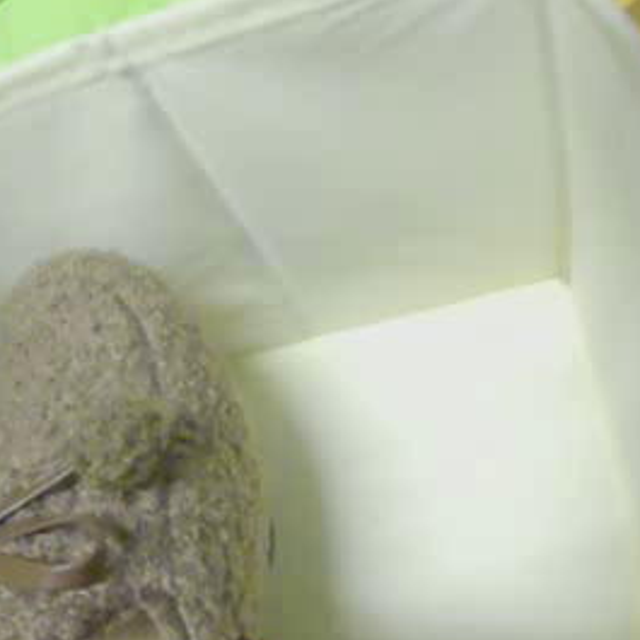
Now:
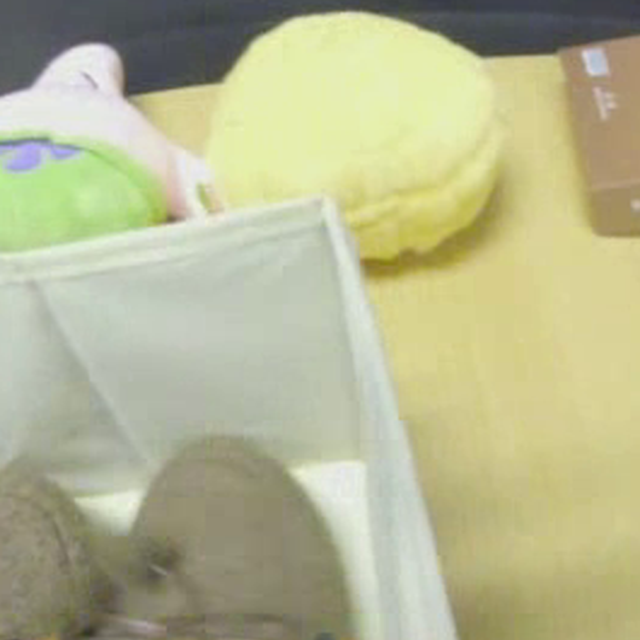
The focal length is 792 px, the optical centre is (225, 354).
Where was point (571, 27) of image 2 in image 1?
out of view
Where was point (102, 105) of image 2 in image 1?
out of view
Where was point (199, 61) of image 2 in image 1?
out of view
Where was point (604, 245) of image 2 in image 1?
out of view
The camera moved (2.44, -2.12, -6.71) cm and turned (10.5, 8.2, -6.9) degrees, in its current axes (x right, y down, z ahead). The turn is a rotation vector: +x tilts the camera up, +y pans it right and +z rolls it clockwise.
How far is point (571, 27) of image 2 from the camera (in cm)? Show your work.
Match in image 1: out of view, so can't triangulate
Depth by eye ≈ 61.1 cm
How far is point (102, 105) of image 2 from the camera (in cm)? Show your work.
Match in image 1: out of view, so can't triangulate
Depth by eye ≈ 42.3 cm
